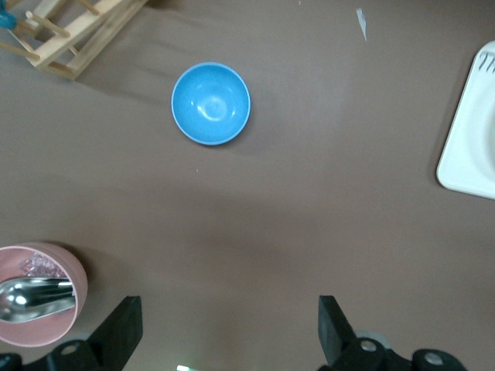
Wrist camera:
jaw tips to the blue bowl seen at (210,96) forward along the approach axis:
0.396 metres
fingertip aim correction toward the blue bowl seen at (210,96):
0.062 metres left and 0.196 metres up
